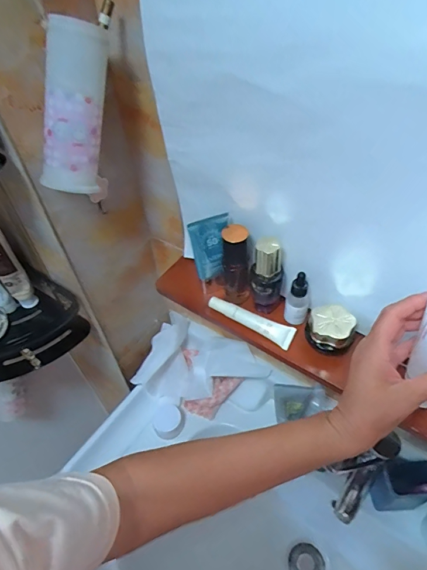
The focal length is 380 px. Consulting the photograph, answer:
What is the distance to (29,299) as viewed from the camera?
2.108ft

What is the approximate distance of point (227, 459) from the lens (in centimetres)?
34.9

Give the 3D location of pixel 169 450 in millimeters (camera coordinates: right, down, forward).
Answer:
(-43, 164, 376)

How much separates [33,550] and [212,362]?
17.94 inches

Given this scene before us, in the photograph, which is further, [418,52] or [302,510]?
[302,510]

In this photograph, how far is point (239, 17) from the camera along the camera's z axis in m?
0.309

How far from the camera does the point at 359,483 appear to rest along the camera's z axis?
0.538 metres

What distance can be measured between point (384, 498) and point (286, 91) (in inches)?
22.50

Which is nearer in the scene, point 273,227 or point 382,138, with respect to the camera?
point 382,138

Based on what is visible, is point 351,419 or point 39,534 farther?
point 351,419

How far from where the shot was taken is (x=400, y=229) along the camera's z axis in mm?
354

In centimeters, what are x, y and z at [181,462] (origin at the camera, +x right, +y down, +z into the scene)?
(-3.0, 16.5, 35.5)

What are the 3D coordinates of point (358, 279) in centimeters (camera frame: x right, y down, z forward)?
(16.0, -0.6, 41.8)

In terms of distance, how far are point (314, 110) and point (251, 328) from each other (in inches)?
10.40

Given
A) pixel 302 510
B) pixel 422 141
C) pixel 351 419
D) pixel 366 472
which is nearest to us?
pixel 422 141

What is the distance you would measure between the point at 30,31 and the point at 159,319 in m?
0.510

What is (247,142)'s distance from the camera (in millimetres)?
380

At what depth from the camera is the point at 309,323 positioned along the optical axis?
1.510ft

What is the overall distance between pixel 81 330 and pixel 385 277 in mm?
454

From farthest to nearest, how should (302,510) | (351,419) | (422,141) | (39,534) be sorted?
1. (302,510)
2. (351,419)
3. (422,141)
4. (39,534)

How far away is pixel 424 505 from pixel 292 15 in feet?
2.257

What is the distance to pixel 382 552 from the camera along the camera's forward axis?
0.631m

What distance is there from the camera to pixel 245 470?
346 mm
